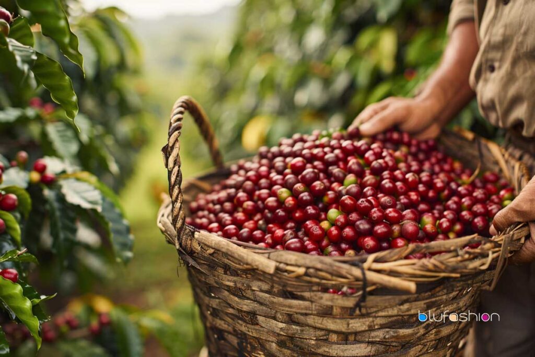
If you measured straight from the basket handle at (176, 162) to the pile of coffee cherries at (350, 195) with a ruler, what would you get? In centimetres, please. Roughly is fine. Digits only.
21
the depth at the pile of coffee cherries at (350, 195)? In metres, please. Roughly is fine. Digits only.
0.67
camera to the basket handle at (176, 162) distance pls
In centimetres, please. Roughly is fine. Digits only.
61
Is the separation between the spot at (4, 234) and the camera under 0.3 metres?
No
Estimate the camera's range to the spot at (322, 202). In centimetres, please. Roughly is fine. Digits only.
70
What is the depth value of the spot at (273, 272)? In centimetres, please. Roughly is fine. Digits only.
56
